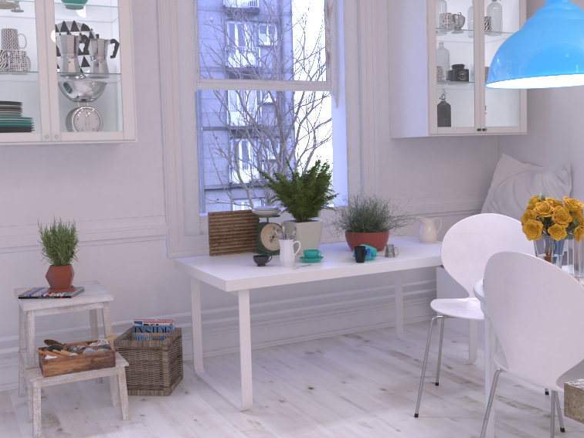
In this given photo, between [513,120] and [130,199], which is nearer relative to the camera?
[130,199]

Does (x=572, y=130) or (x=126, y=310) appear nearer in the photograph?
(x=126, y=310)

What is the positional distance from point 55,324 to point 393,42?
2.68 m

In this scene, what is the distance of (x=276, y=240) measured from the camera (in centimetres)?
368

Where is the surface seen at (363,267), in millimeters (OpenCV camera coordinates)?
(339, 231, 3281)

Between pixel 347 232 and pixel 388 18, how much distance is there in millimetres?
1600

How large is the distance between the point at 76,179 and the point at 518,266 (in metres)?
2.41

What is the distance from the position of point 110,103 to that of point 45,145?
0.50 m

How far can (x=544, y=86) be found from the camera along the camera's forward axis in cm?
304

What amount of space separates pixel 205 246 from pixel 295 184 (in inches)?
31.1

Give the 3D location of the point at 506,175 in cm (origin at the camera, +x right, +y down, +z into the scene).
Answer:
(147, -30, 473)

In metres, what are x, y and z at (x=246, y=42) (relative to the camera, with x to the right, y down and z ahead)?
(-0.28, -1.09, 4.17)

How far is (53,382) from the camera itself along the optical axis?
289 cm

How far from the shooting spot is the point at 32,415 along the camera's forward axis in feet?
9.96

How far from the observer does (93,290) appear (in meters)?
3.23

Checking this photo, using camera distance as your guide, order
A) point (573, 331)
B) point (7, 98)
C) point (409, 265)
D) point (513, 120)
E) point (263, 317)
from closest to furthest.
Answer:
point (573, 331) → point (7, 98) → point (409, 265) → point (263, 317) → point (513, 120)

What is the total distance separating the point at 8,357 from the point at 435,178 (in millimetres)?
2906

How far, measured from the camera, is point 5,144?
122 inches

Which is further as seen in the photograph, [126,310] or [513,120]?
[513,120]

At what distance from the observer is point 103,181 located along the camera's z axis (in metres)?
3.68

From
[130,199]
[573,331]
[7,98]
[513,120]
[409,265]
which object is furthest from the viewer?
[513,120]

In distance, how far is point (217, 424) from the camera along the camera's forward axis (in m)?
2.98

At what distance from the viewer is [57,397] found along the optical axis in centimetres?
335
